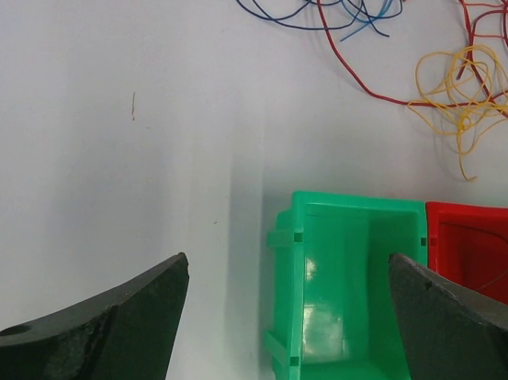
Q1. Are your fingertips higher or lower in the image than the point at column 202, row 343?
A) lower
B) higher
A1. B) higher

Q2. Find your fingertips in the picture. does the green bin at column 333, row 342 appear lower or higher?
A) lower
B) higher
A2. A) lower

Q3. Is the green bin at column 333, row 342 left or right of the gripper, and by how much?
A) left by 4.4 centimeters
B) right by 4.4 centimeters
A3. B) right by 4.4 centimeters

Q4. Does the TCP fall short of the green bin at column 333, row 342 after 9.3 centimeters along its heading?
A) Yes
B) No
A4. B) No

